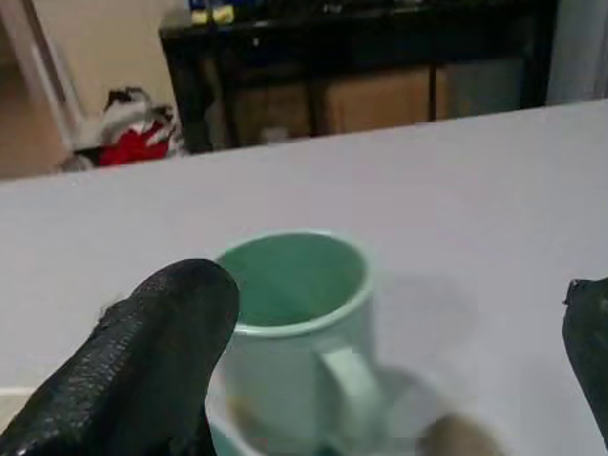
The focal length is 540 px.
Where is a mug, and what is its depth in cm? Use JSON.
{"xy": [301, 379], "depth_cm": 23.4}
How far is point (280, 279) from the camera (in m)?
0.296
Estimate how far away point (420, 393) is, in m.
0.287
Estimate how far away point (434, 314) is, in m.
0.343
